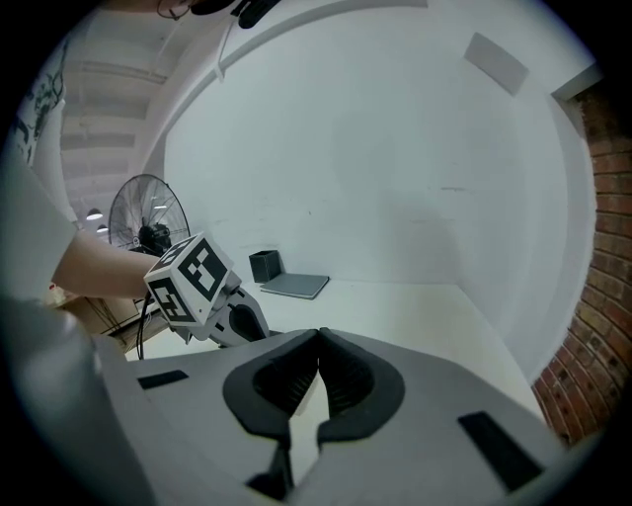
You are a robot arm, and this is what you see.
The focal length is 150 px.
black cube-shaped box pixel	(x=264, y=264)
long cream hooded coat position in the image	Not visible
